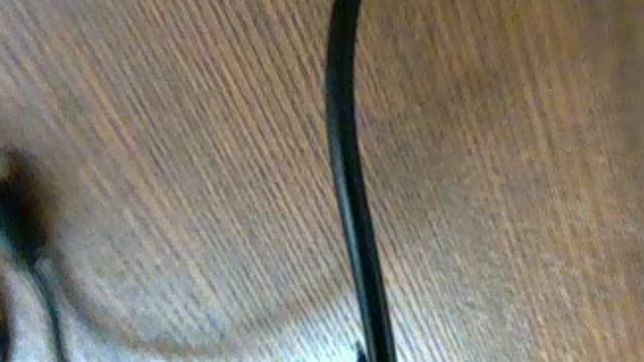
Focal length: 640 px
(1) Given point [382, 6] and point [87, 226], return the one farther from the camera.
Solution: point [87, 226]
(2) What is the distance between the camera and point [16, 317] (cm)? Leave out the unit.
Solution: 17.1
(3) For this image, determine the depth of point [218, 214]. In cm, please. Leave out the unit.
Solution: 14.8
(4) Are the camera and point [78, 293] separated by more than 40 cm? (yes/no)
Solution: no
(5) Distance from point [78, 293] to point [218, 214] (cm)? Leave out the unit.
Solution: 4.4
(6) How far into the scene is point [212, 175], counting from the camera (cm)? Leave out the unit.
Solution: 14.4
